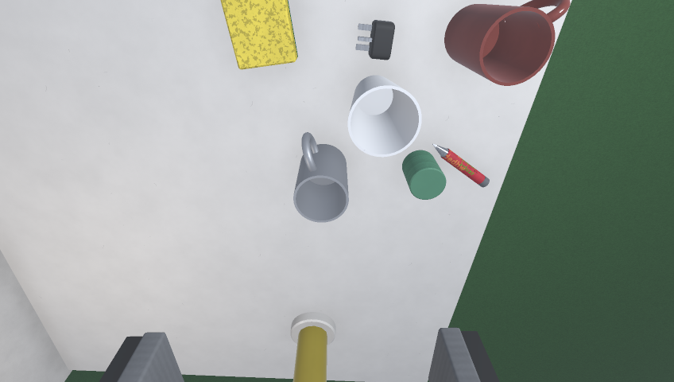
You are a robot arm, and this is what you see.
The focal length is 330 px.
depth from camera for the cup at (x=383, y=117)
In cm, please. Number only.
43.4
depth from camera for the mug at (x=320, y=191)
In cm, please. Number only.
48.4
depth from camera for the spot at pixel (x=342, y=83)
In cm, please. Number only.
42.9
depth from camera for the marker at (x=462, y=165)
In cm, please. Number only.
47.2
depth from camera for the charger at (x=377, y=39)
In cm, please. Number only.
37.1
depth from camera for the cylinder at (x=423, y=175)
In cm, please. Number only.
43.0
